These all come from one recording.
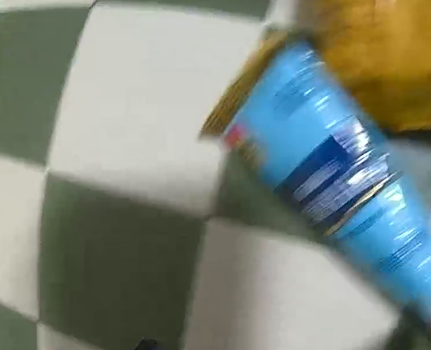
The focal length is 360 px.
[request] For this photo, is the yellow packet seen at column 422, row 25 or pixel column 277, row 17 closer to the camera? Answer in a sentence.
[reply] Comparing the yellow packet seen at column 422, row 25 and pixel column 277, row 17, the smaller distance from the camera belongs to the yellow packet seen at column 422, row 25.
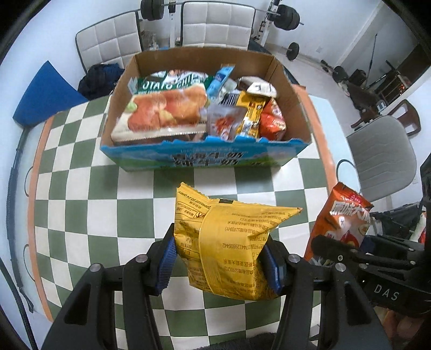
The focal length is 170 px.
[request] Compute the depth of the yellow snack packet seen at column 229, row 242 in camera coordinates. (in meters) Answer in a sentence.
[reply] From the lens, the yellow snack packet seen at column 229, row 242 is about 0.082 meters away.
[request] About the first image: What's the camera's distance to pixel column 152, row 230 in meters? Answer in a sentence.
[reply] From the lens, pixel column 152, row 230 is about 0.107 meters away.
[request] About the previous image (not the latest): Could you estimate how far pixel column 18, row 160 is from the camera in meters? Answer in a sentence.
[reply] The distance between the camera and pixel column 18, row 160 comes out to 0.116 meters.
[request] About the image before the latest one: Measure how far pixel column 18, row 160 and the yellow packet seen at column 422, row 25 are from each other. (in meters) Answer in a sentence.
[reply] distance from pixel column 18, row 160 to the yellow packet seen at column 422, row 25 is roughly 0.128 meters
